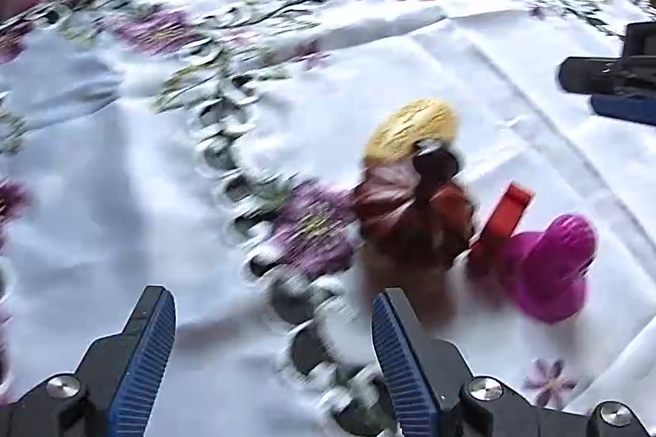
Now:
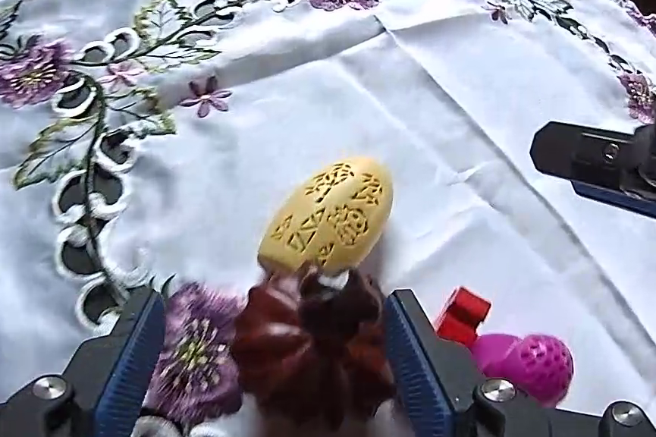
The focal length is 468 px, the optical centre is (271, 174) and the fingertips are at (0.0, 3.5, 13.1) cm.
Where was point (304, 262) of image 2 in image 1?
[399, 157]
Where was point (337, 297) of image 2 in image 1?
[434, 151]
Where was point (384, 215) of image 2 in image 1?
[454, 135]
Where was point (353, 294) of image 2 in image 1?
[445, 151]
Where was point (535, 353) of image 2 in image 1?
[566, 223]
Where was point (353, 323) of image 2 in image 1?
[445, 176]
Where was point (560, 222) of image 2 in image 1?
[584, 161]
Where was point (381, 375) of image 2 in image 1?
[458, 230]
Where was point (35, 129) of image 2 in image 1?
[168, 71]
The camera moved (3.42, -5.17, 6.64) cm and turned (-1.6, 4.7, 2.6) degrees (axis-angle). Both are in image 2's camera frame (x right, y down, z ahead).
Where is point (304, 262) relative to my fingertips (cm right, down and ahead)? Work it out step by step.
In image 1: (399, 157)
Lens distortion: small
Without the rotation = (399, 157) rotated by (1.6, -4.7, -2.6) degrees = (358, 140)
Parallax in y = 140 − 262 = -122 px
Pixels from centre = 140 − 174 = -34 px
Depth = (focal length × move down − pixels from centre × move ahead) / parallax = (468 × (-5.17) − (-34) × 6.64) / (-122) = (-2419.56 − (-225.76)) / (-122) = -2193.8 / (-122) = 18.0 cm
Right of the camera = (x − centre x) × depth / focal length = (304 − 271) × 18.0 / 468 = 1.3 cm
Down from the camera = (y − centre y) × depth / focal length = (262 − 174) × 18.0 / 468 = 3.4 cm
Offset = (right, down, depth) − fingertips = (1.3, 3.4, 18.0) − (0.0, 3.5, 13.1) = (1.3, -0.1, 4.9) cm
Is that point where the fingertips would close? no
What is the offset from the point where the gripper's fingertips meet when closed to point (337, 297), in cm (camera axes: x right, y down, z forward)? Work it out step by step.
In image 1: (434, 151)
Lens distortion: small
Without the rotation = (434, 151) rotated by (1.6, -4.7, -2.6) degrees = (391, 132)
Parallax in y = 132 − 297 = -165 px
Pixels from centre = 132 − 174 = -42 px
Depth = (focal length × move down − pixels from centre × move ahead) / parallax = (468 × (-5.17) − (-42) × 6.64) / (-165) = (-2419.56 − (-278.88)) / (-165) = -2140.68 / (-165) = 13.0 cm
Right of the camera = (x − centre x) × depth / focal length = (337 − 271) × 13.0 / 468 = 1.8 cm
Down from the camera = (y − centre y) × depth / focal length = (297 − 174) × 13.0 / 468 = 3.4 cm
Offset = (right, down, depth) − fingertips = (1.8, 3.4, 13.0) − (0.0, 3.5, 13.1) = (1.8, -0.1, -0.1) cm
Is that point where the fingertips would close? yes
